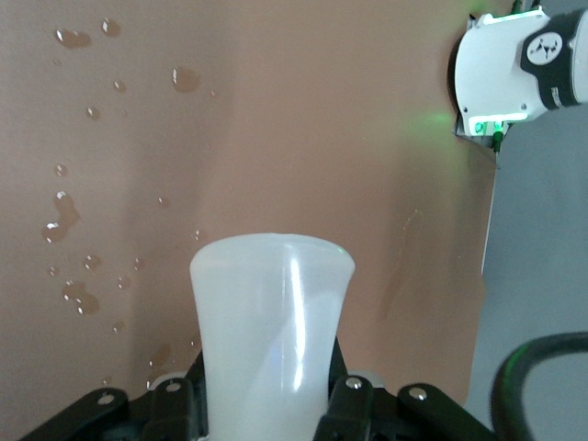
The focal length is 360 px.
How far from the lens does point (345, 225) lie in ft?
1.39

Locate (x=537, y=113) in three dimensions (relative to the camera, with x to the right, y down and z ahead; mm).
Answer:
(338, -152, 494)

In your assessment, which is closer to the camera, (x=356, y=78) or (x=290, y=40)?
(x=290, y=40)

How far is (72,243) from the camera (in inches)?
9.55

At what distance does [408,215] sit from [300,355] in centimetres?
42.1

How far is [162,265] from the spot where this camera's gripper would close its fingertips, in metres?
0.16

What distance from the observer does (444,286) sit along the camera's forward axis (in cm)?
61.2

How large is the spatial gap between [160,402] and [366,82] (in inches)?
15.56

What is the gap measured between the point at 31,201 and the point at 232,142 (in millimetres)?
153

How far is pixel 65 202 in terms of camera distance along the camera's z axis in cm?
23.7

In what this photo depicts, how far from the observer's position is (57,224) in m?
0.23

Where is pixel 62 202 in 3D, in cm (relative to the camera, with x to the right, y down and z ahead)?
(-15.6, -1.3, 23.6)

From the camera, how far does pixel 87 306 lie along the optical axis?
253 mm

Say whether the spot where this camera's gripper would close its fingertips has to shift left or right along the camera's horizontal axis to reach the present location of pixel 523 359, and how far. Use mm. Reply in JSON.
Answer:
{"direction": "right", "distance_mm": 116}

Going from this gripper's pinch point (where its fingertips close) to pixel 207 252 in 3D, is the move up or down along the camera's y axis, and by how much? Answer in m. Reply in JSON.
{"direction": "up", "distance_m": 0.048}

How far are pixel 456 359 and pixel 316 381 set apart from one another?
2.194 ft

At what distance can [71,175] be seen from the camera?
237 millimetres

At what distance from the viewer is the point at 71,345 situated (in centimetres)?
25.0

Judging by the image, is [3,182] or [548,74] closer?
[3,182]

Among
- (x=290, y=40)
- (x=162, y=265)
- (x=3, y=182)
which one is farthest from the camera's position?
(x=290, y=40)

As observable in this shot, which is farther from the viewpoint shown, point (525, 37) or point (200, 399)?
point (525, 37)

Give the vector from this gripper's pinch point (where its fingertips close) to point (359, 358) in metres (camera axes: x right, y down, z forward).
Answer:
(0.096, 0.125, 0.314)

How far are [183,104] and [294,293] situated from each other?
8.35 inches

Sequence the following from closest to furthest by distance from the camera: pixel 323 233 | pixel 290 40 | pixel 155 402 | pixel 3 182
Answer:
1. pixel 155 402
2. pixel 3 182
3. pixel 290 40
4. pixel 323 233

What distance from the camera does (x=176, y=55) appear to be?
0.889 ft

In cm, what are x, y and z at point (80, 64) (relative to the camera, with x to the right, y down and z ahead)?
(-14.2, -10.4, 23.2)

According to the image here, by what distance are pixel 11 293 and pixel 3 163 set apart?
82 mm
